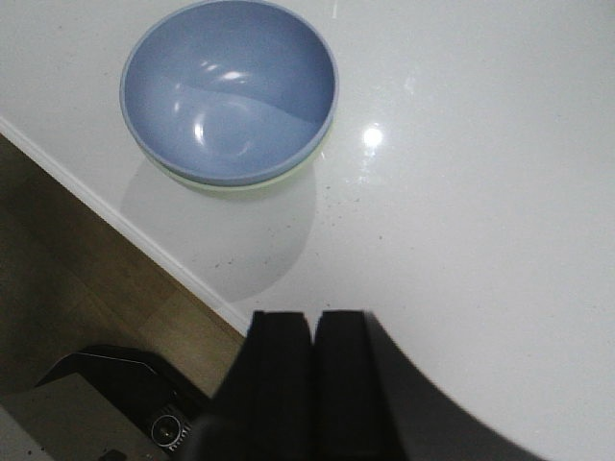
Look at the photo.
How far is the spot at pixel (x=111, y=310) from me, looking through this camera, in cm? Answer in JSON.
Answer: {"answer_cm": 109.7}
ok so the spot at pixel (x=354, y=447) and the spot at pixel (x=610, y=225), which one is further away from the camera in this shot
Answer in JSON.
Answer: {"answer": "spot at pixel (x=610, y=225)"}
Does the camera see the spot at pixel (x=460, y=421) at a greater distance than the spot at pixel (x=548, y=52)? Answer in JSON.
Answer: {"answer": false}
Give an estimate of the distance between the spot at pixel (x=610, y=225) and the spot at pixel (x=548, y=52). Report lengths in cm. Answer in JSON.
Answer: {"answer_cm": 15.7}
